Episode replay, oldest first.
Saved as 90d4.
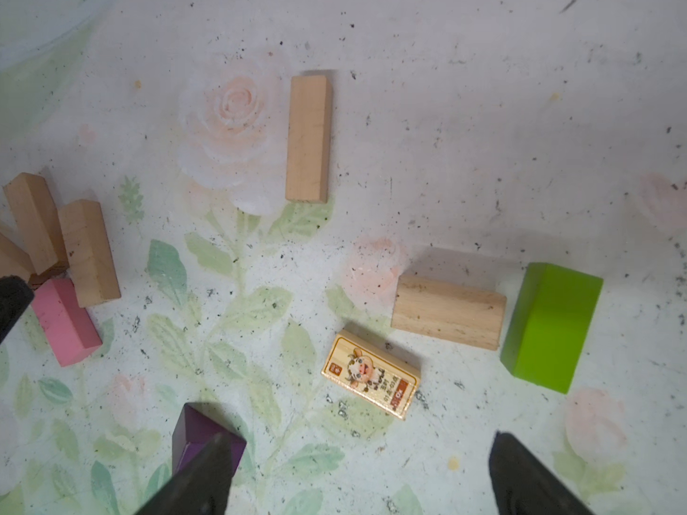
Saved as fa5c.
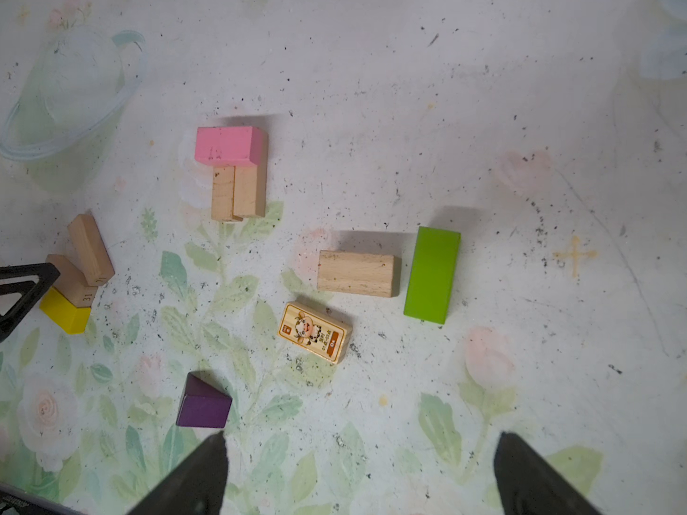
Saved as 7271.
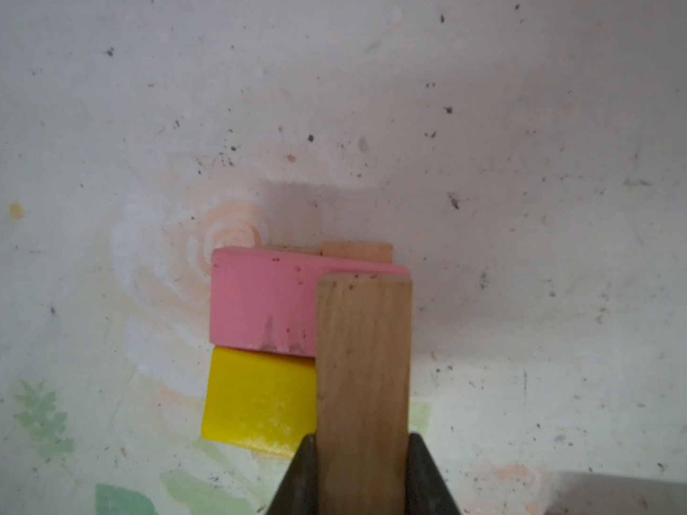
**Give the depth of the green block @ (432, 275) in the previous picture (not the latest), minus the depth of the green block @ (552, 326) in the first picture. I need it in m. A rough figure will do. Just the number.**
0.06

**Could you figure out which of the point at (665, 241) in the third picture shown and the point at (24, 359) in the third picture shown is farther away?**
point at (24, 359) in the third picture shown

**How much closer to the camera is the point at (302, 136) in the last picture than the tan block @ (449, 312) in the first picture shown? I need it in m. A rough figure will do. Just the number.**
0.05

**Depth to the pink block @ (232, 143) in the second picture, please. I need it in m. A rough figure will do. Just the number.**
0.29

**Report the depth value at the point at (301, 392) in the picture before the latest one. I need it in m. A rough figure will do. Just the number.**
0.28

